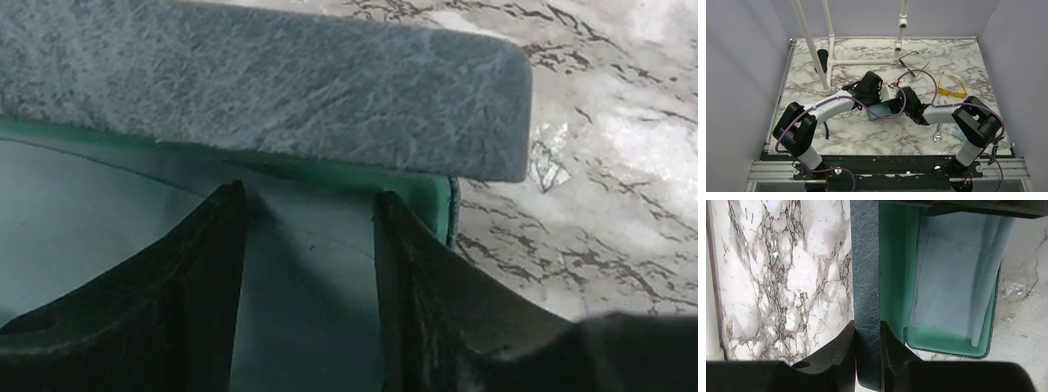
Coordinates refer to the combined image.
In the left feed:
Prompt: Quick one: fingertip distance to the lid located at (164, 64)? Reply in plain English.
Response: Distance from the claw tips to the lid located at (164, 64) is estimated at 0.081 m.

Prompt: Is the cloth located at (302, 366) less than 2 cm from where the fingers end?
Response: no

